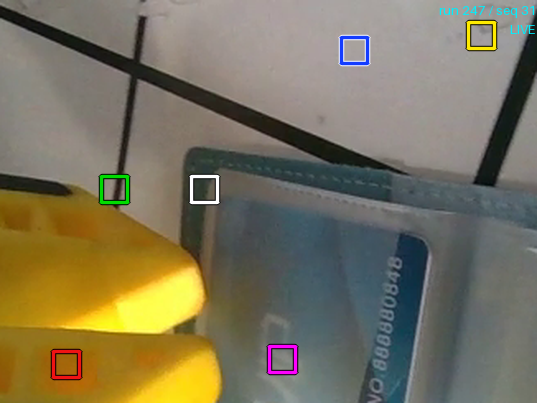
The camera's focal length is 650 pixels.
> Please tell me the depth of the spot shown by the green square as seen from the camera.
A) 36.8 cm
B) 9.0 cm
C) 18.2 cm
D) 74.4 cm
C
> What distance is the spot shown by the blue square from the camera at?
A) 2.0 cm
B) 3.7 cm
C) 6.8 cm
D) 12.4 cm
D
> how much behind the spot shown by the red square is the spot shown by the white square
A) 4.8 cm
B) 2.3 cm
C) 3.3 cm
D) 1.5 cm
A
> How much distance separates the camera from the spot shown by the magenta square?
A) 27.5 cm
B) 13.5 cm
B
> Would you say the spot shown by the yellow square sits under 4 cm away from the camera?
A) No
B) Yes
A
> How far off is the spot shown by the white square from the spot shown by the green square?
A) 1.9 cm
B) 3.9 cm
B
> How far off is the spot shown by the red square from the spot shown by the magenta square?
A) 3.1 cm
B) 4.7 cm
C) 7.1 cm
B
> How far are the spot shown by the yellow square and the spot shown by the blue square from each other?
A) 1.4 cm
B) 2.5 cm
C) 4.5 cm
B
